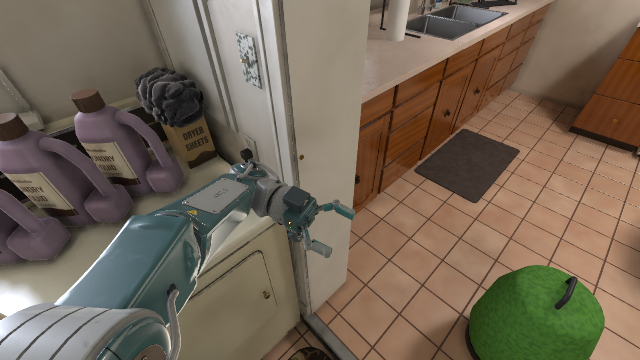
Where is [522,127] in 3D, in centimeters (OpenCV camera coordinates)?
(185.5, -48.1, 258.7)

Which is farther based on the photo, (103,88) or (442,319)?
(442,319)

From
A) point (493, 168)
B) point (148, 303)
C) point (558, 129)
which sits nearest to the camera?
point (148, 303)

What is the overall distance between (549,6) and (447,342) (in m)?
3.08

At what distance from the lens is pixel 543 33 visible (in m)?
2.71

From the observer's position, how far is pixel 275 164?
844 millimetres

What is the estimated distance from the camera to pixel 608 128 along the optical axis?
88.65 inches

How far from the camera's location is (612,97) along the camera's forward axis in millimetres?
2150

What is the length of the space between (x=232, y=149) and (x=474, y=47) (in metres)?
1.67

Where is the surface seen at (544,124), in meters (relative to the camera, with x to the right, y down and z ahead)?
(2.080, -0.514, 2.617)

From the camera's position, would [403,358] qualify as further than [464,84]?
No

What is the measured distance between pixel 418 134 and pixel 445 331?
1.13 meters

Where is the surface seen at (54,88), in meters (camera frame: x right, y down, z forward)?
(-0.883, -0.304, 0.939)

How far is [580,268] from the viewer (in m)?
1.55

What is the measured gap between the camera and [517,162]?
2.22m

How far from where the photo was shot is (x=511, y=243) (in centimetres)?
167.6

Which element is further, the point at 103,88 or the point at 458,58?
the point at 458,58

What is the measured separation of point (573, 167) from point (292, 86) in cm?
254.3

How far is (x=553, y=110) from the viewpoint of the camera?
9.186ft

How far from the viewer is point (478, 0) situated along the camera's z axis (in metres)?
2.27

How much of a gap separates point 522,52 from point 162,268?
3.45 m

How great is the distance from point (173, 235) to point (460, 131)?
2.72 m

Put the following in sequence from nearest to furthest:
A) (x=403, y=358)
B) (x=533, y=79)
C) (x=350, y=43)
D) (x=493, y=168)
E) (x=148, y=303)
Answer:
(x=148, y=303)
(x=350, y=43)
(x=403, y=358)
(x=493, y=168)
(x=533, y=79)
